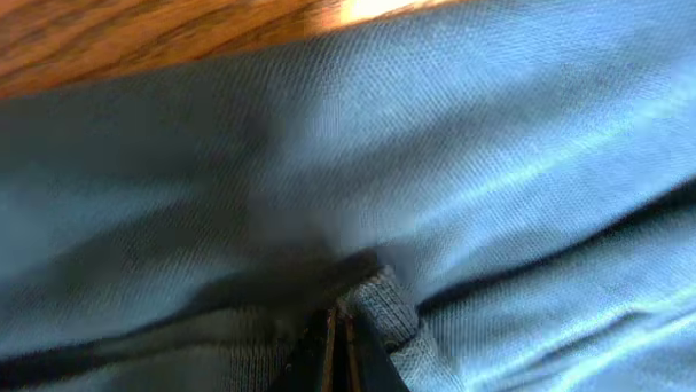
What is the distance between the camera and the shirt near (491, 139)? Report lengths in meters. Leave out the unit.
0.090
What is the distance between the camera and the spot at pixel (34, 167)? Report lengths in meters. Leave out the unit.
0.075
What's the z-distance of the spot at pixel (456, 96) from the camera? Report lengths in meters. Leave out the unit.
0.083
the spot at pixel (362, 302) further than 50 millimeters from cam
Yes
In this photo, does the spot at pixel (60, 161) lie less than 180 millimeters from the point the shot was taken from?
Yes
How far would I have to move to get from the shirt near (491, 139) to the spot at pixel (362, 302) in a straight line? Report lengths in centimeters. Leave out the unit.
5.1
